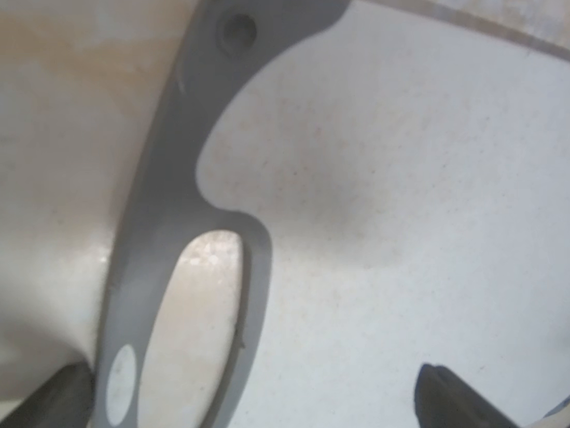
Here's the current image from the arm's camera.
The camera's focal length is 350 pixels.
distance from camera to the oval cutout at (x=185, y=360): 10.1cm
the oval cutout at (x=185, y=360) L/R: left
